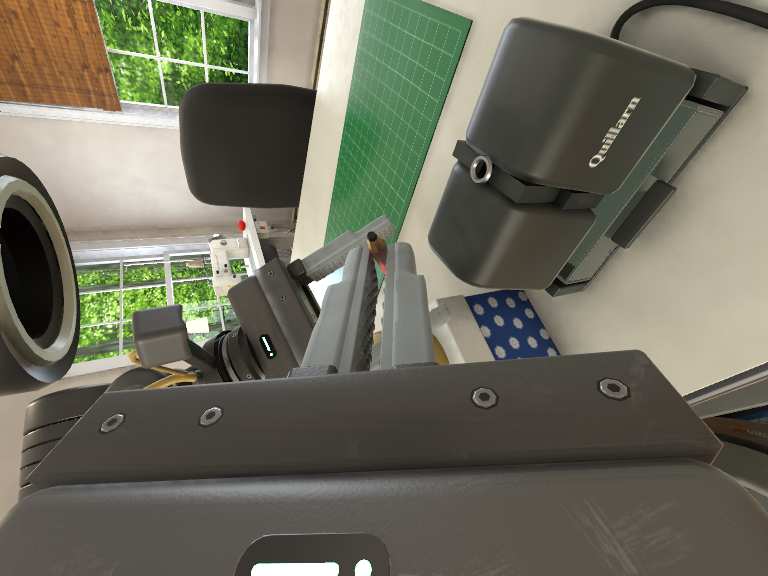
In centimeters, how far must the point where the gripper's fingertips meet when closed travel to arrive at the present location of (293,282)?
11.7

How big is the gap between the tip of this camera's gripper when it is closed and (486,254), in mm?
127

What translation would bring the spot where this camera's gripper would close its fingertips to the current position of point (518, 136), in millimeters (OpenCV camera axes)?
(83, -82, 55)

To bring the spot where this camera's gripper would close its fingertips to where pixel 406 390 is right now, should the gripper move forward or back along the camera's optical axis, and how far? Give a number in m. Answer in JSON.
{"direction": "back", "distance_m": 0.091}

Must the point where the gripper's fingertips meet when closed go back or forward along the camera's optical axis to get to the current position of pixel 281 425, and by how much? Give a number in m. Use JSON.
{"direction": "back", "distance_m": 0.093}

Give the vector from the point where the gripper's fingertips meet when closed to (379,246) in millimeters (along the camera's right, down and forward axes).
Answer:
(-1, -5, -20)

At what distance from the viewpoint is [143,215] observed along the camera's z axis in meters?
2.85

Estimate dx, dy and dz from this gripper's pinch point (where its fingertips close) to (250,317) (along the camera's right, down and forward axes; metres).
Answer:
(-0.094, 0.032, 0.087)

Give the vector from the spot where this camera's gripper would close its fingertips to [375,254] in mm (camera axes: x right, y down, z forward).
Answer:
(-3, -3, -13)

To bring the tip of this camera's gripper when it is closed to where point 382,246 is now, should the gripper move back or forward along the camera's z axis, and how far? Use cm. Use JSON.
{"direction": "back", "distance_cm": 1.9}

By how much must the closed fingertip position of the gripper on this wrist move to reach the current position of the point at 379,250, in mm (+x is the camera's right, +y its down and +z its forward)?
(-1, -4, -18)

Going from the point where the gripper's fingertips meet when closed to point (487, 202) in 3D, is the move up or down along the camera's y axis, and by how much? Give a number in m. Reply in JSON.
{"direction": "up", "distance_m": 0.049}

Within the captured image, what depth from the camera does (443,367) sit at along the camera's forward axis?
0.07 meters

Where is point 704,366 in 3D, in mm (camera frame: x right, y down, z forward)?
(231, 57, 244)

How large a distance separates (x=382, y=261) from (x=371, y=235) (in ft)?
0.09

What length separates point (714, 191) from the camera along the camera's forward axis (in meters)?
0.23

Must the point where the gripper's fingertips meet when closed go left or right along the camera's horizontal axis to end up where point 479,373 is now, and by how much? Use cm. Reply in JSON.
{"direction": "right", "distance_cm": 1.8}

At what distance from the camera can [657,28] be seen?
0.796 ft
